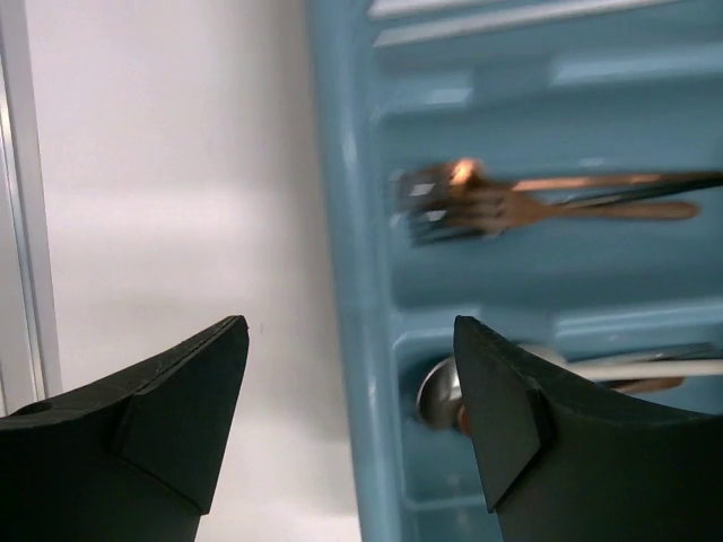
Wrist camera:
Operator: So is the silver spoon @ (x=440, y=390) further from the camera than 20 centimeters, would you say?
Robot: yes
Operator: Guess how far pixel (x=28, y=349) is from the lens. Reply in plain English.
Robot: In camera coordinates, pixel (x=28, y=349) has a depth of 30.8 centimeters.
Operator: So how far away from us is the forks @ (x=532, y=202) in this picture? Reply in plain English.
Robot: In this image, the depth of the forks @ (x=532, y=202) is roughly 26.5 centimeters.
